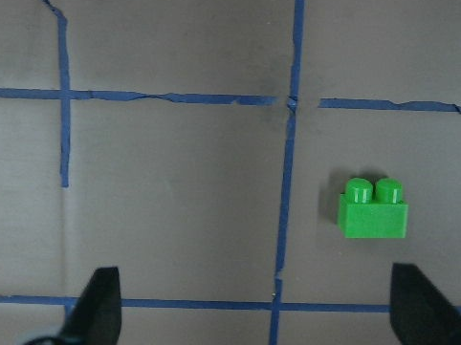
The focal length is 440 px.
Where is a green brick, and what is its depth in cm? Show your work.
Position in the image: (378, 215)
Endpoints: (340, 207), (407, 207)
Apparent size = 407 - 340 = 67 px
Physical size ≈ 6.9 cm
Depth = focal length × physical size / apparent size = 440 × 6.9 / 67 = 45.3 cm
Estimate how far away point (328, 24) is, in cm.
45.0
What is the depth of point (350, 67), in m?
0.459
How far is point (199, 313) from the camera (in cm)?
51.2
